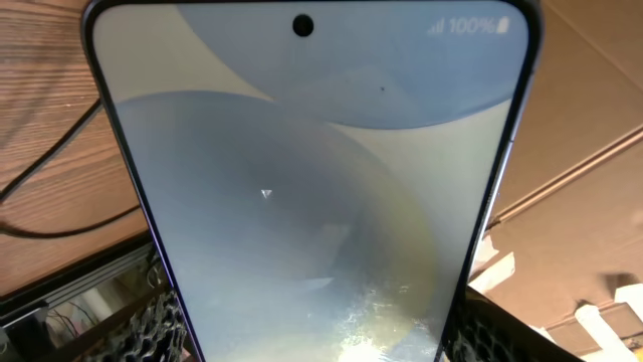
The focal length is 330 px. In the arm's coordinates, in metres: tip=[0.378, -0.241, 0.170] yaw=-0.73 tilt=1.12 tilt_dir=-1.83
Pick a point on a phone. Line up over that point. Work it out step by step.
Phone: at (315, 116)
Where the gripper would land: (318, 297)
Offset right in the image ≈ 0.026 m
Offset up in the image ≈ 0.042 m
Image right, in the arm's axes = (cos(yaw), sin(yaw)) = (cos(-0.73), sin(-0.73)) = (0.745, -0.667)
Image up, in the arm's axes = (-sin(yaw), cos(yaw)) = (0.667, 0.745)
Move = offset right × image right + offset up × image up = 0.026 × (0.745, -0.667) + 0.042 × (0.667, 0.745) = (0.047, 0.014) m
Target = tip + move = (0.378, -0.241) + (0.047, 0.014) = (0.425, -0.227) m
Length of the move = √(0.047² + 0.014²) = 0.049 m
Lined up before the move (within 0.02 m)? 0.049 ≥ 0.02, so no
